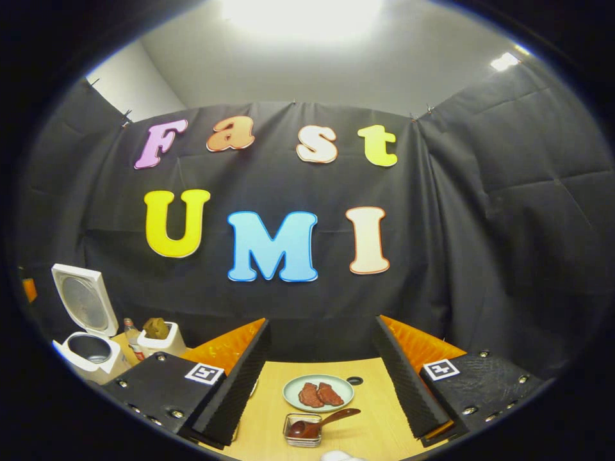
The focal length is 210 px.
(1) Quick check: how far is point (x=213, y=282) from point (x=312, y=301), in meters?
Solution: 0.400m
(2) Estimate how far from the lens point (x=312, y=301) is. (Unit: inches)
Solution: 29.9in
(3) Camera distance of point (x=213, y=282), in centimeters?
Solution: 73.6cm
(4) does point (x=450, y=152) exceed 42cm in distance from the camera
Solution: Yes
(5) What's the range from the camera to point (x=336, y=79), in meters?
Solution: 1.353m
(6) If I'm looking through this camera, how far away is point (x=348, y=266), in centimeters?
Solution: 79.5cm
